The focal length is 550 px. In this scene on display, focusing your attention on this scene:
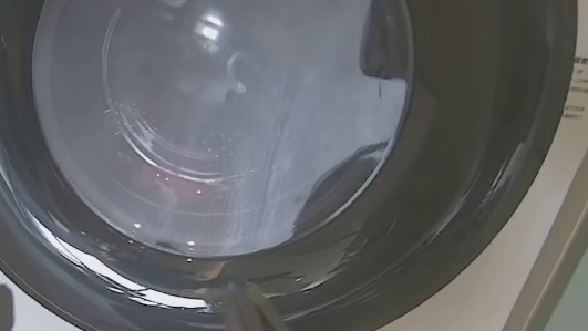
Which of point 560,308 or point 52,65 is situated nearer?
point 52,65

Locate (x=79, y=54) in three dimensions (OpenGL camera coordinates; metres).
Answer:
(-0.174, 0.094, -0.432)

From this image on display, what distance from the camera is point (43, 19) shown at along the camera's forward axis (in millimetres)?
408

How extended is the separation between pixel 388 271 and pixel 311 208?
0.263 ft

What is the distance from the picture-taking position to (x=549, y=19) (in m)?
0.402

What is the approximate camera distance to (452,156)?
455 mm

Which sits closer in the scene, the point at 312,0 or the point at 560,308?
the point at 312,0

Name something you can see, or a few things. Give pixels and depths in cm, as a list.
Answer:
- door (245, 74): 45.8 cm

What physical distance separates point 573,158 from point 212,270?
29.9cm

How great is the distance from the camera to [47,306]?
0.464 m

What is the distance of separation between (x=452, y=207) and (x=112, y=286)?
11.41 inches

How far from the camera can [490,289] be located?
0.543m

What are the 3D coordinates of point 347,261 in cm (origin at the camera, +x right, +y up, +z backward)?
(4.2, -8.1, -47.5)

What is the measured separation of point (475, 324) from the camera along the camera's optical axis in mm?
558

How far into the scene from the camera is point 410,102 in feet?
1.482

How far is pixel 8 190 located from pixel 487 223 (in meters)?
0.389

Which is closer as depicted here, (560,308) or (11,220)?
(11,220)

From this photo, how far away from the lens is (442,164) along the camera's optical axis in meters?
0.457
